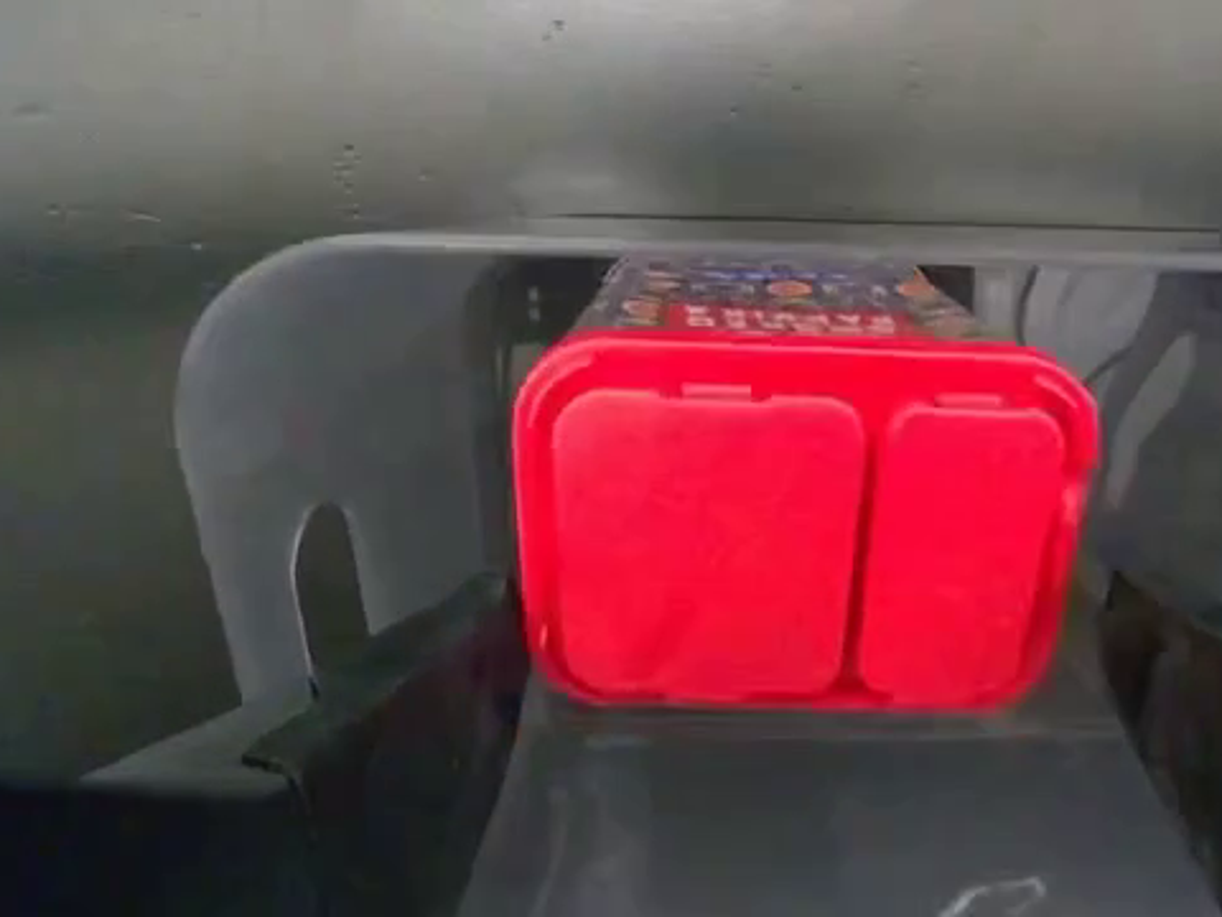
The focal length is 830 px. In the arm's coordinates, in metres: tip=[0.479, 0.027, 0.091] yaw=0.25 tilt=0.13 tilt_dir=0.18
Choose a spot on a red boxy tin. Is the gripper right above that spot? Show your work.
Red boxy tin: at (808, 462)
Going straight down, the gripper lands at: (814, 612)
Offset right in the image ≈ -0.006 m
Offset up in the image ≈ 0.028 m
Image right, in the arm's axes = (cos(yaw), sin(yaw)) = (cos(0.25), sin(0.25)) = (0.969, 0.247)
Image up, in the arm's axes = (-sin(yaw), cos(yaw)) = (-0.247, 0.969)
Move = offset right × image right + offset up × image up = -0.006 × (0.969, 0.247) + 0.028 × (-0.247, 0.969) = (-0.013, 0.026) m
Goal = tip + move = (0.479, 0.027) + (-0.013, 0.026) = (0.466, 0.053) m
Distance to move = √((-0.013)² + 0.026²) = 0.029 m
Lined up (within 0.02 m)? 0.029 ≥ 0.02, so no
